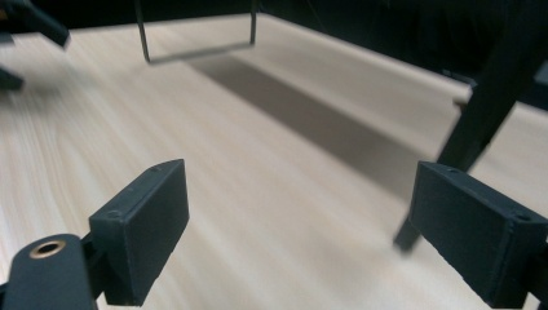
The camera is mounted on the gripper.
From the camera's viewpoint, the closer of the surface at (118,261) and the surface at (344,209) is the surface at (118,261).
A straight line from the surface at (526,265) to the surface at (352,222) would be 156 mm long.
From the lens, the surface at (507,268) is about 64 mm away.
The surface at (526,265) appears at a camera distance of 64 mm.
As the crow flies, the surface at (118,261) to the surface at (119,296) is 10 mm.
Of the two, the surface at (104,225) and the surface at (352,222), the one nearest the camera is the surface at (104,225).
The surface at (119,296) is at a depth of 65 mm.
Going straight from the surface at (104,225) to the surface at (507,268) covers 91 mm.
